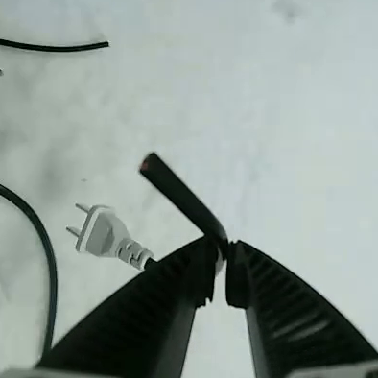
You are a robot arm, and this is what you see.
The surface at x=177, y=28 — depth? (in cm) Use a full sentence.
The camera is separated from the surface at x=177, y=28 by 29.4 centimeters.
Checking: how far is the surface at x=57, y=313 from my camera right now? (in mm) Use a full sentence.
In camera coordinates, the surface at x=57, y=313 has a depth of 255 millimeters.
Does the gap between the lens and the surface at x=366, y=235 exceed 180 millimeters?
yes
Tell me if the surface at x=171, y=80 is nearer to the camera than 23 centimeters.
no
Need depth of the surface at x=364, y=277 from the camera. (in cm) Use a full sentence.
In camera coordinates, the surface at x=364, y=277 has a depth of 32.6 centimeters.
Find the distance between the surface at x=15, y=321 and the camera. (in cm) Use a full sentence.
From the lens, the surface at x=15, y=321 is about 24.8 centimeters away.
